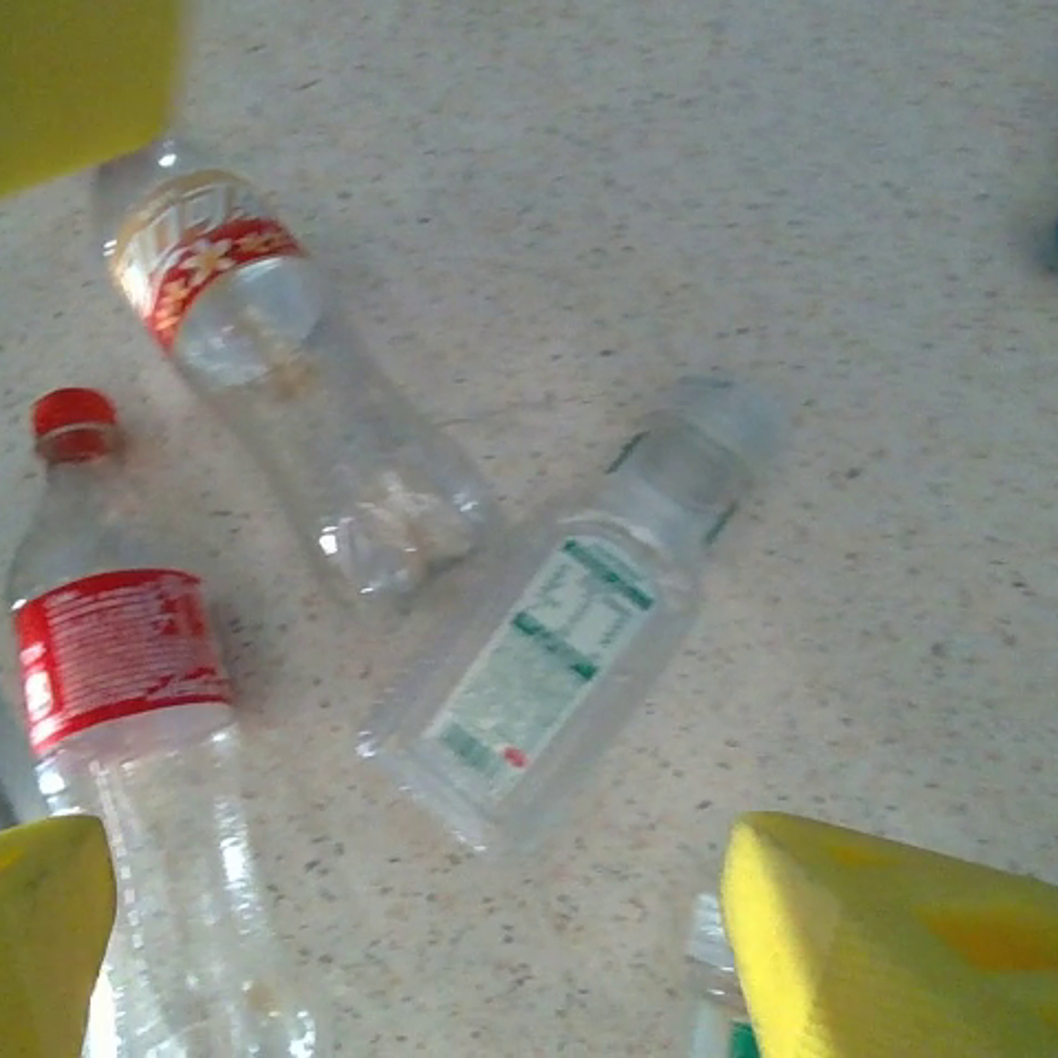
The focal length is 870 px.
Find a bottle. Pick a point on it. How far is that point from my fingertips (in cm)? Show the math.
Where the fingertips would meet: pixel (415, 858), depth ≈ 9.3 cm
Bottle: pixel (131, 732), depth ≈ 25.6 cm
Forward = object depth - fingertip depth = 25.6 - 9.3 = 16.3 cm
Right of the fingertips ≈ -8.2 cm
Down from the fingertips ≈ 2.3 cm
Distance = √(forward² + right² + down²) = √(16.3² + (-8.2)² + 2.3²) = 18.4 cm
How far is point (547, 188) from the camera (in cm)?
34.0
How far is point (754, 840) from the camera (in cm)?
8.6
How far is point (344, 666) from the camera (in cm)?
30.3
